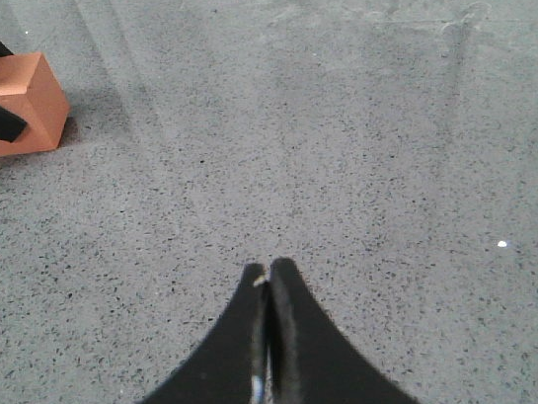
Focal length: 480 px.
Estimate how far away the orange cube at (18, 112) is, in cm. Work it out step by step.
Physical size: about 8.3 cm
Edges: (10, 55), (25, 152)
Size in the image = sqrt((25 - 10)^2 + (152 - 55)^2) = 98 px
Depth = focal length * physical size / size in the image = 480 * 8.3 / 98 = 40.7 cm
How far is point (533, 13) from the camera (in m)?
0.532
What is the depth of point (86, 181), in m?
0.382
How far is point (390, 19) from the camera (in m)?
0.555
